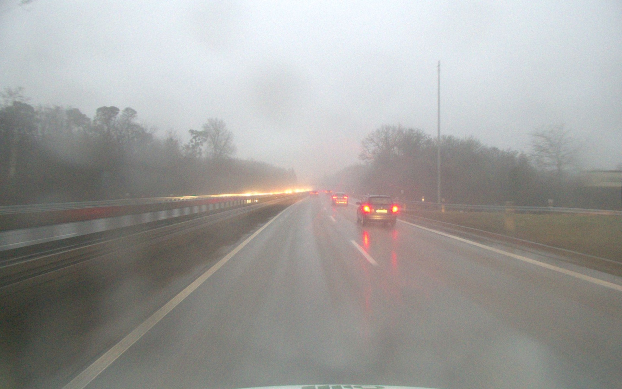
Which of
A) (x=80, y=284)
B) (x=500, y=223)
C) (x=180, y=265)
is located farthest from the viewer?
(x=500, y=223)

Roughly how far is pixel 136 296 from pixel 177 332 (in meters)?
1.90

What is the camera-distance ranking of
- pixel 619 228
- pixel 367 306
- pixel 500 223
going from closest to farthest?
pixel 367 306
pixel 619 228
pixel 500 223

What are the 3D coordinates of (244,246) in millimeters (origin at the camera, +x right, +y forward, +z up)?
(-2037, 14818, -1476)

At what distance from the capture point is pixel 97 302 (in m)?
7.09

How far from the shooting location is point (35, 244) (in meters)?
7.27

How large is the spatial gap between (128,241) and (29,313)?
2769mm

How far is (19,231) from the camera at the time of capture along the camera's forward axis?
617 centimetres

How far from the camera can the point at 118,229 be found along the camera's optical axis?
9.76 meters

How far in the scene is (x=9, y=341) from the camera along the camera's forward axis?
5.16 metres

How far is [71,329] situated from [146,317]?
88 centimetres

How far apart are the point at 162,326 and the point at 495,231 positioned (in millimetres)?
15602

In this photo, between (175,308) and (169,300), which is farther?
(169,300)

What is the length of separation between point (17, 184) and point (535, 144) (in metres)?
53.2

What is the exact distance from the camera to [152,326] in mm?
5962

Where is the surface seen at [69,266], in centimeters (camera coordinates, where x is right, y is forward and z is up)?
(-315, 666, -92)

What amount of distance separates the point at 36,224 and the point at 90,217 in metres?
1.51

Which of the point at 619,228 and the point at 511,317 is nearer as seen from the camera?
the point at 511,317

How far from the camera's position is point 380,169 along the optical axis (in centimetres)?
2343

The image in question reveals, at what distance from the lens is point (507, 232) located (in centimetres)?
1861

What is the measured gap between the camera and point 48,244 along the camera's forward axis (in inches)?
277

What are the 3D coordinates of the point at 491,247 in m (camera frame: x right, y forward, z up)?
(5.19, 15.51, -1.60)

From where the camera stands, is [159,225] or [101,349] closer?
[101,349]
